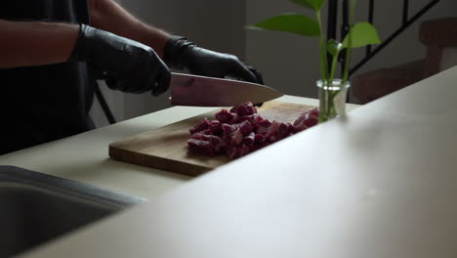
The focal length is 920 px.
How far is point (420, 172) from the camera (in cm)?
89.7
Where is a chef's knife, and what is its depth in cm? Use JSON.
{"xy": [217, 91], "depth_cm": 183.6}
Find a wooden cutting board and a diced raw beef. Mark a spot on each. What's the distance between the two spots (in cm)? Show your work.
Wooden cutting board: at (176, 143), depth: about 164.8 cm
Diced raw beef: at (243, 131), depth: about 161.4 cm
Difference in the image plane: about 12.2 cm
Depth difference = 164.8 - 161.4 = 3.4 cm
Distance = sqrt(difference in the image plane^2 + depth difference^2) = sqrt(12.2^2 + 3.4^2) = 12.7 cm
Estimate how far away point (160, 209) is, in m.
0.832
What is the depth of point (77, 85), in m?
1.894
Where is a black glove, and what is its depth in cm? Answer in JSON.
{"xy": [122, 62], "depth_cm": 177.7}
